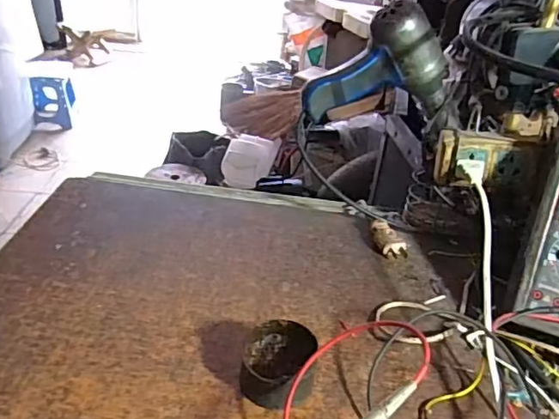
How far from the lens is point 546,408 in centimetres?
43.8

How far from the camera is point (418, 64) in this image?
1.812 feet

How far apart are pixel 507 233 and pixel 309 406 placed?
0.990ft

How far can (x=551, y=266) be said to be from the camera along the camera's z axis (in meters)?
0.50

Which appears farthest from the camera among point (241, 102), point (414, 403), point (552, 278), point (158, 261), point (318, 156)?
point (241, 102)

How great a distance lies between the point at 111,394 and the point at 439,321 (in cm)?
30.0

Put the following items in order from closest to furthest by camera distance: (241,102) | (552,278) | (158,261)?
1. (552,278)
2. (158,261)
3. (241,102)

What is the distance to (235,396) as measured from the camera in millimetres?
422

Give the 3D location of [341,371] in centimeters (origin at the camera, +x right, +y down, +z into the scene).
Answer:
(5.2, 13.5, 45.3)

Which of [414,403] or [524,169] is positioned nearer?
[414,403]

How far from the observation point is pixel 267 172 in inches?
85.62

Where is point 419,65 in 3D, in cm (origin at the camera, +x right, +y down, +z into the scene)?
(14.4, -14.7, 55.3)

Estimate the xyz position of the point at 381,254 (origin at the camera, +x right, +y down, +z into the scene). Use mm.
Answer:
(115, 50, 603)

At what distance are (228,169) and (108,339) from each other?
1.70 m

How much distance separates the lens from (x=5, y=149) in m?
2.27

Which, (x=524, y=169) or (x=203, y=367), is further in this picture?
(x=524, y=169)

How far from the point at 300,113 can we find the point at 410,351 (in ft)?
5.54

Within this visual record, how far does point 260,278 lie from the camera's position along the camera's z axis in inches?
21.44

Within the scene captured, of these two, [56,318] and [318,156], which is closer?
[56,318]

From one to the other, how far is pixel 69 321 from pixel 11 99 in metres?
2.12

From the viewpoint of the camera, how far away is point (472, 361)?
0.48 m

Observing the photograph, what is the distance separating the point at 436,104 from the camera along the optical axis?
60.0 centimetres

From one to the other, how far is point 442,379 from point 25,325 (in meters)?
0.35
